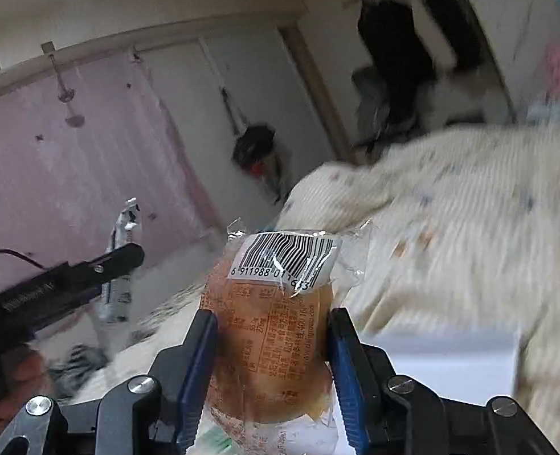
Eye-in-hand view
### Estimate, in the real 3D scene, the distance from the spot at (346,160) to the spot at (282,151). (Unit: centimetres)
74.8

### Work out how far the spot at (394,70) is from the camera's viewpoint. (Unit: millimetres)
2154

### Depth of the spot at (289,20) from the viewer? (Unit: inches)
103.0

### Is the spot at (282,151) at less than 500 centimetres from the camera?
Yes

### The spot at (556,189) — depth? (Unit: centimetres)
57.9

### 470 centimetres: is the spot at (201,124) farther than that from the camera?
No

